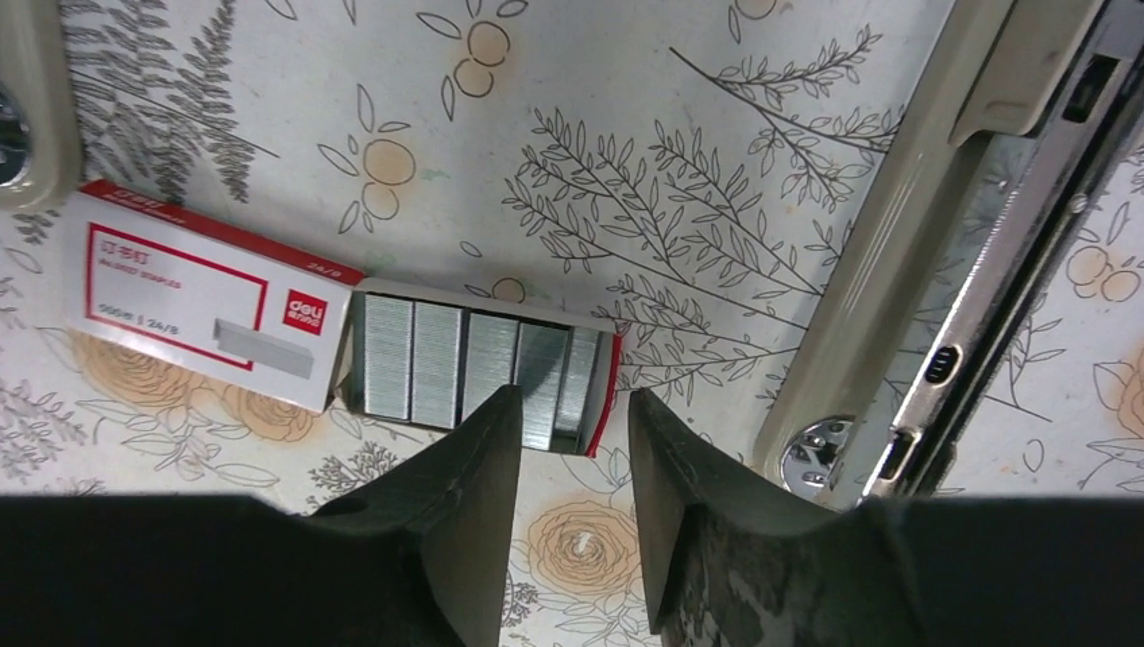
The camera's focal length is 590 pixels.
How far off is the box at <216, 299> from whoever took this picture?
about 0.143 m
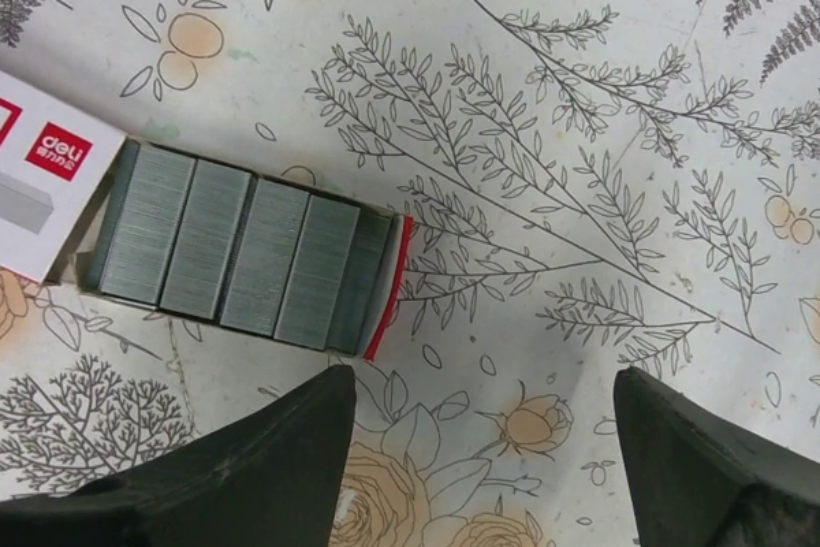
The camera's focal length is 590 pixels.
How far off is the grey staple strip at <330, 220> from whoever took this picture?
about 0.144 m
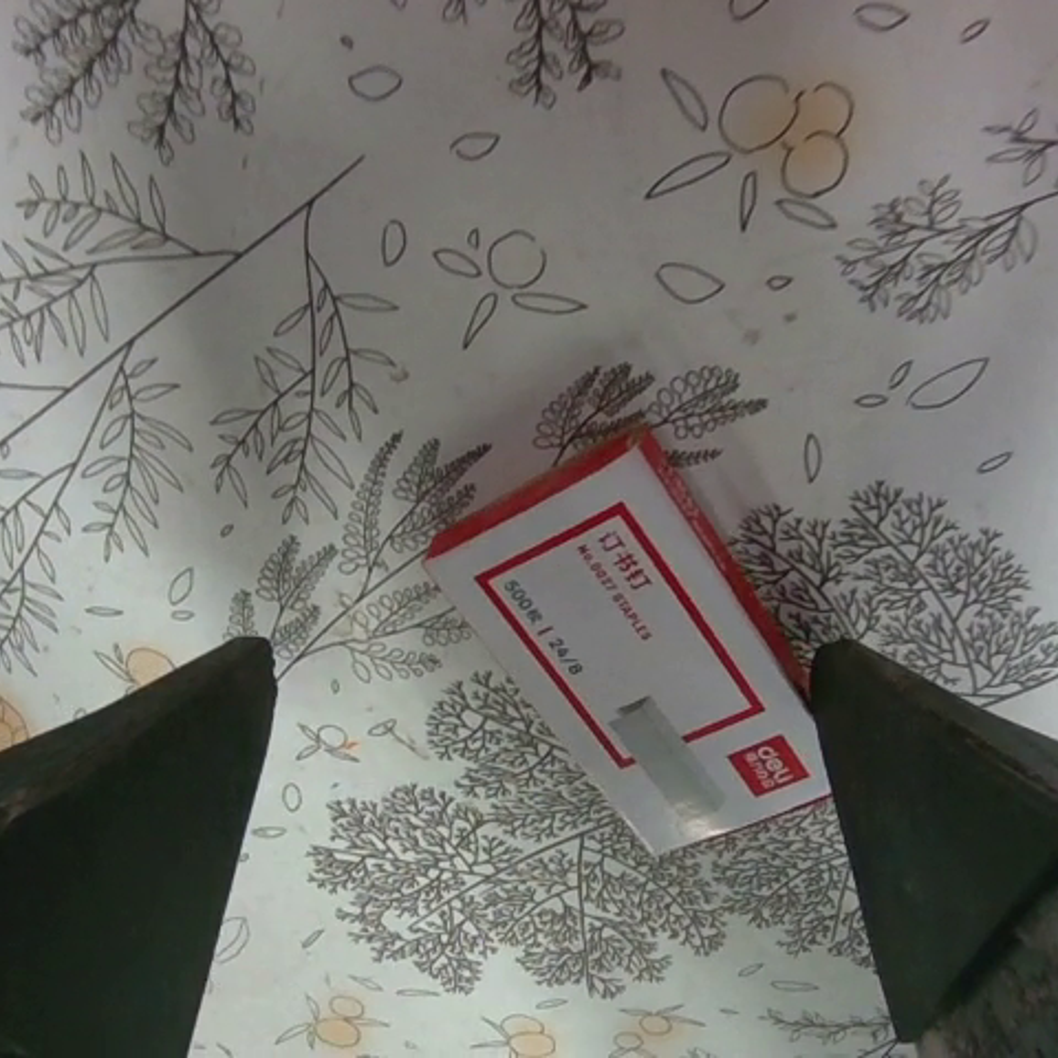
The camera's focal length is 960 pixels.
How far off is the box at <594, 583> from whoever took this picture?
about 0.145 m
